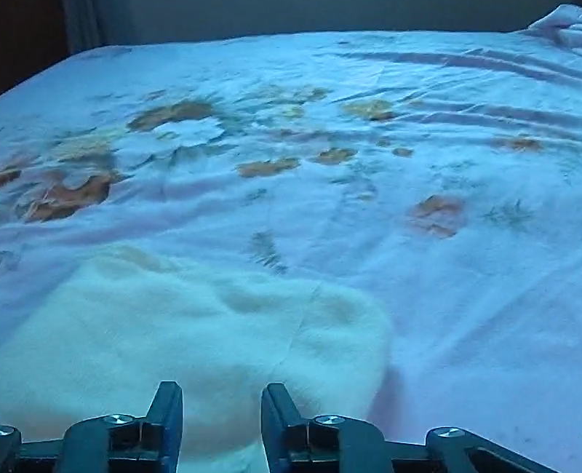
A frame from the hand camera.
Input: Is point <192, 33> farther from the camera than point <492, 203>, or is it the other way around?
Output: point <192, 33>
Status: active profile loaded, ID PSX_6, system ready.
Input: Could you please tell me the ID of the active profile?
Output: The active profile ID is PSX_6.
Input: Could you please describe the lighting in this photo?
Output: Dim, with a bluish tint
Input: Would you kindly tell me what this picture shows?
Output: A pale, soft-looking piece of fabric lies on a floral-patterned cloth surface, with dark gripper fingers visible along the bottom edge.
Input: which is nearer, point <85, 25> or the pink flowered bed at <514, 215>
Output: the pink flowered bed at <514, 215>
Input: Verify: point <423, 9> has smaller depth from the camera than point <301, 199>.
Output: no
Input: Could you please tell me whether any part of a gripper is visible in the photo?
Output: Yes, it is
